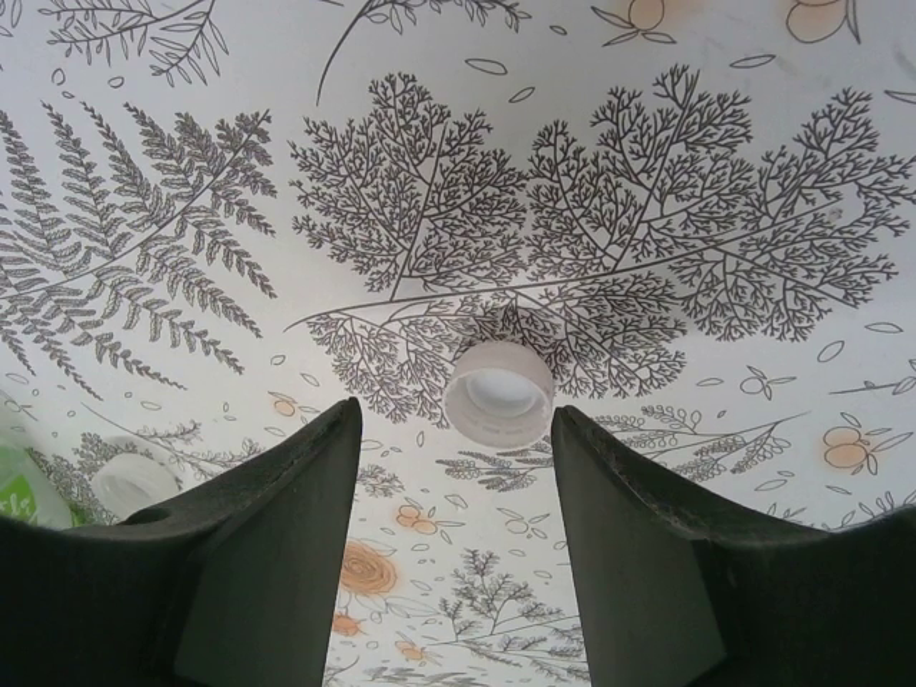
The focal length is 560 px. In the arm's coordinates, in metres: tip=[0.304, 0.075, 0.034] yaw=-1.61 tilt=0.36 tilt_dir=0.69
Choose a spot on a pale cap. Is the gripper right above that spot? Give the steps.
Pale cap: pixel (498, 394)
Going straight down, the gripper lands at: (465, 385)
Error right in the image ≈ 0.010 m
Error up in the image ≈ 0.000 m
Image right, in the arm's axes = (cos(yaw), sin(yaw)) = (cos(-1.61), sin(-1.61)) = (-0.039, -0.999)
Image up, in the arm's axes = (-sin(yaw), cos(yaw)) = (0.999, -0.039)
Move = error right × image right + error up × image up = 0.010 × (-0.039, -0.999) + 0.000 × (0.999, -0.039) = (0.000, -0.010) m
Target = tip + move = (0.304, 0.075) + (0.000, -0.010) = (0.304, 0.065) m
Length of the move = √(0.000² + (-0.010)²) = 0.010 m
Lined up (within 0.02 m)? 0.010 < 0.02, so yes
